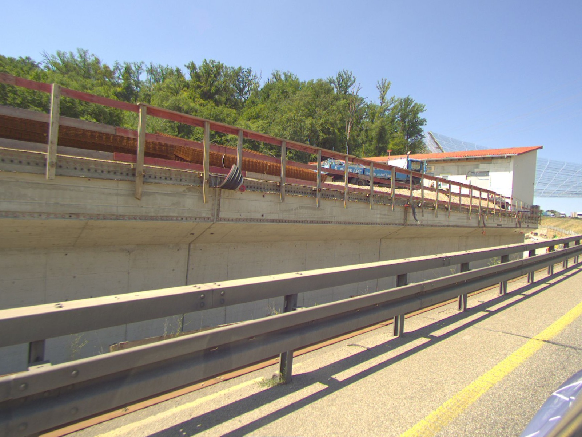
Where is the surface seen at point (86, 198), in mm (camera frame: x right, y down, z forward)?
(-4063, -379, 6963)

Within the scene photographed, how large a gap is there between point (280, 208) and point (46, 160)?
19.8ft

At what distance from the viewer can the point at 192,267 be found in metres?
9.98

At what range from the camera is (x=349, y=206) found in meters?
13.2

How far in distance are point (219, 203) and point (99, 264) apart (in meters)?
3.13

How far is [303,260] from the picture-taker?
13249 mm

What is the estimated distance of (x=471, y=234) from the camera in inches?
1009

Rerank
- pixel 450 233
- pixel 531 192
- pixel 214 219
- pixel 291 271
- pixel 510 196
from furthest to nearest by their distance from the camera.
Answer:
pixel 531 192 > pixel 510 196 > pixel 450 233 > pixel 291 271 > pixel 214 219

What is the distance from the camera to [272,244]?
12103 mm

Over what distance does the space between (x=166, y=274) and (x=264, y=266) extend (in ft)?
11.2

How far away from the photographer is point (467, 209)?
21654 mm

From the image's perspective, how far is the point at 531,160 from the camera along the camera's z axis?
117ft

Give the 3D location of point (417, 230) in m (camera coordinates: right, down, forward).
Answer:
(6.23, 0.57, 18.19)

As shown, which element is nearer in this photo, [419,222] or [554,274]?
[554,274]

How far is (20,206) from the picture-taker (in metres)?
6.21

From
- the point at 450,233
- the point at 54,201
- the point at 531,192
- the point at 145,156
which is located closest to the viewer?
the point at 54,201

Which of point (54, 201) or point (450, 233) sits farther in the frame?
point (450, 233)

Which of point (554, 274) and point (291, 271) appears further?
point (291, 271)

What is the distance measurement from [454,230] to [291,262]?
13207mm

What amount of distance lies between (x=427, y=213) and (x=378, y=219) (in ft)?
14.6

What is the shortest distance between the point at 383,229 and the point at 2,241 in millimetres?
13146

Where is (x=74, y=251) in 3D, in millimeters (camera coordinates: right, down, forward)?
(-4837, 709, 7868)

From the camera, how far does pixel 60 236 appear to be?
7275mm
